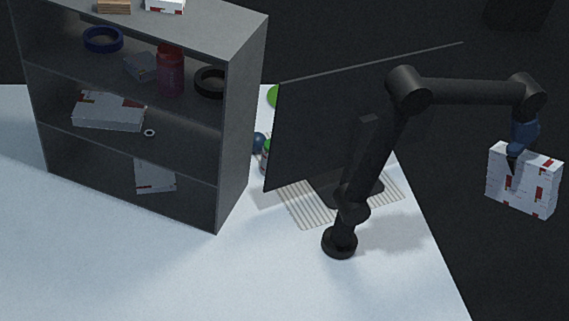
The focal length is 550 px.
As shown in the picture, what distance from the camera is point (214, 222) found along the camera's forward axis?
1529 mm

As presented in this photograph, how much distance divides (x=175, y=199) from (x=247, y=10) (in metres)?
0.590

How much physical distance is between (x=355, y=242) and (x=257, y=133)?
1.570 feet

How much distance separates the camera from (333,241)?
148.9cm

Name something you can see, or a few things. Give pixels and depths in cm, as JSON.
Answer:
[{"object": "block", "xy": [113, 5], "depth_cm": 116.9}, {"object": "monitor", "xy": [342, 120], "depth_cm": 148.3}, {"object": "box", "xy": [141, 66], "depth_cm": 133.1}]

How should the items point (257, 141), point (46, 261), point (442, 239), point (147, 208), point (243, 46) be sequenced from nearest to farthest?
point (243, 46), point (46, 261), point (147, 208), point (257, 141), point (442, 239)

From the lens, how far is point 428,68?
1.524 metres

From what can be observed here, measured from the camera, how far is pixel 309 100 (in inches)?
53.42

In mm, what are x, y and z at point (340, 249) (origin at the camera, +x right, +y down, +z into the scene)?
(152, 244, 1480)

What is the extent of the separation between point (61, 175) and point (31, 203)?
115mm

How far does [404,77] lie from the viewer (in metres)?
1.150

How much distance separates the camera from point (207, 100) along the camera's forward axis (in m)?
1.315

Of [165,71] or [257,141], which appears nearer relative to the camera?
[165,71]

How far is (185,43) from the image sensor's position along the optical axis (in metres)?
1.142

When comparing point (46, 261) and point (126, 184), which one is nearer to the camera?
point (46, 261)

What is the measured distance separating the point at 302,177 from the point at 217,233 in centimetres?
28.7

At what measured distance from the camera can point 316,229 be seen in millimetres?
1566

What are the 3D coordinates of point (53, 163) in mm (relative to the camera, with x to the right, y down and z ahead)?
(-656, 9, 1595)
